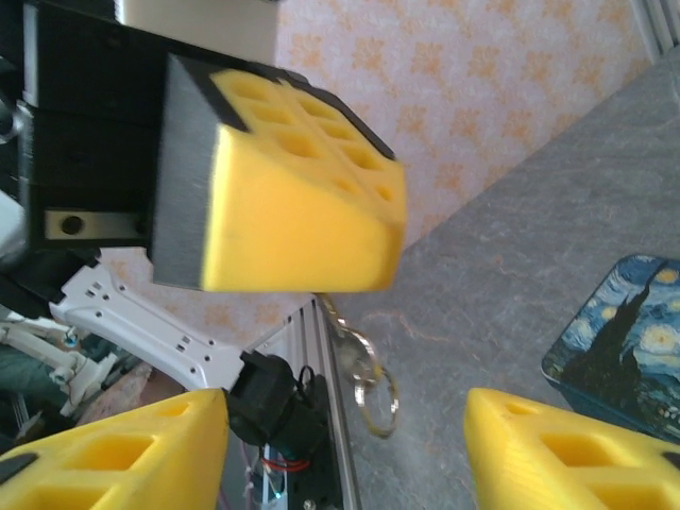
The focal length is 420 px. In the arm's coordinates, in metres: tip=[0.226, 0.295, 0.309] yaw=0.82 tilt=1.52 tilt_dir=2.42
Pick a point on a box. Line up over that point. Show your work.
Box: pixel (625, 333)
Spot straight below the gripper: below the picture
Error right in the picture ≈ 0.091 m
Error up in the picture ≈ 0.162 m
Picture right, in the arm's axes = (cos(yaw), sin(yaw)) = (cos(0.82), sin(0.82)) = (0.682, 0.731)
Picture up, in the arm's axes = (-sin(yaw), cos(yaw)) = (-0.731, 0.682)
Move = error right * picture right + error up * picture up = 0.091 * (0.682, 0.731) + 0.162 * (-0.731, 0.682) = (-0.056, 0.177) m
New position = tip + move = (0.226, 0.295) + (-0.056, 0.177) = (0.170, 0.472) m
Length of the move = sqrt((-0.056)^2 + 0.177^2) = 0.186 m
Lined up before moving (within 0.02 m)? 0.186 >= 0.02, so no
